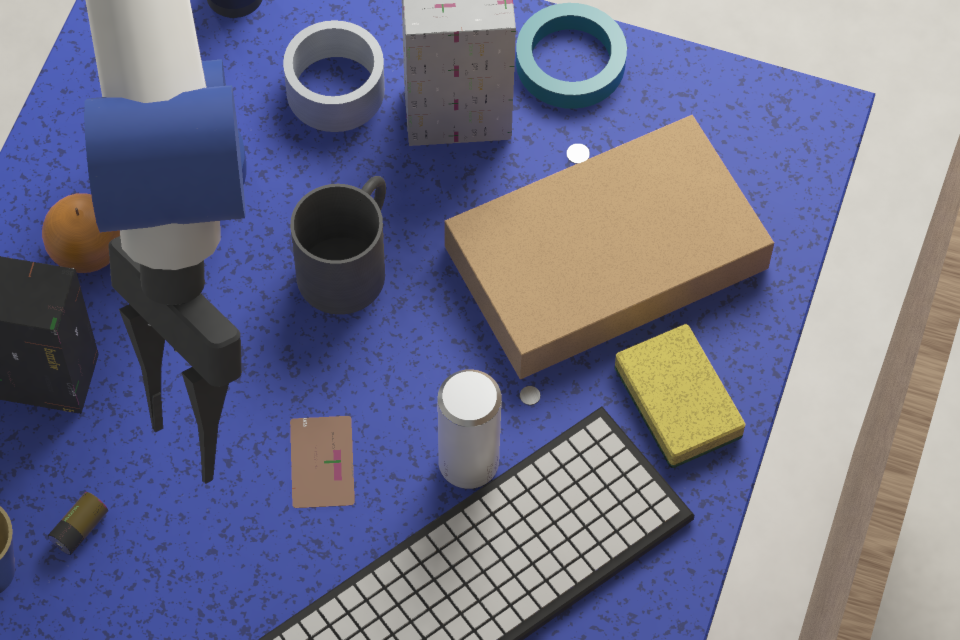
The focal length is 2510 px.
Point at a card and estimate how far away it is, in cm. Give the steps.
Pixel: (322, 462)
Edges: (291, 463), (352, 460)
Apparent size = √((352 − 291)² + (463 − 460)²) = 61 px
Actual size ≈ 5.3 cm
Depth = focal length × actual size / apparent size = 2510 × 5.3 / 61 = 218.1 cm
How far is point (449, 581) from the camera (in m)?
2.13
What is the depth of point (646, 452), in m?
2.20
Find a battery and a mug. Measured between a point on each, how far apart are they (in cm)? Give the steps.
Battery: pixel (78, 523), depth ≈ 213.9 cm
Mug: pixel (340, 246), depth ≈ 229.2 cm
Gap across the image ≈ 32.3 cm
Depth gap = 229.2 − 213.9 = 15.3 cm
Total distance = √(gap across the image² + depth gap²) = √(32.3² + 15.3²) = 35.7 cm
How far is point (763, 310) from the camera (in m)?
2.27
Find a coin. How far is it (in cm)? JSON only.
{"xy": [577, 153], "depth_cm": 234.4}
